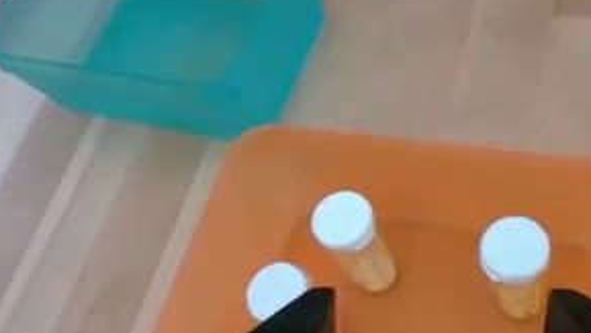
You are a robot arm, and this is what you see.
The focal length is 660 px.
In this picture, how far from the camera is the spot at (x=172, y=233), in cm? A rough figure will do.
39 cm

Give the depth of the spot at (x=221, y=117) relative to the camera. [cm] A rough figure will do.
38 cm

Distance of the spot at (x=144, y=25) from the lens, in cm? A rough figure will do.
49 cm

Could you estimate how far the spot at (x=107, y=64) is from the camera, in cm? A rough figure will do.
48 cm

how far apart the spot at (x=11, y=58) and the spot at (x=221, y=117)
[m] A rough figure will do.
0.13 m

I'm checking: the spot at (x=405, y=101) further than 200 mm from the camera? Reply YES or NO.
YES

